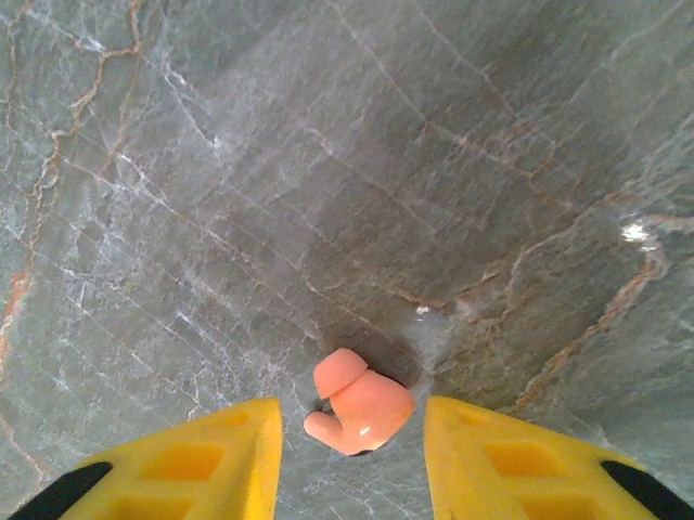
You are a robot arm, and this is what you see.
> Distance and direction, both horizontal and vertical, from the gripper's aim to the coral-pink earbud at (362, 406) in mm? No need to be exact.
right 2 millimetres / up 3 millimetres
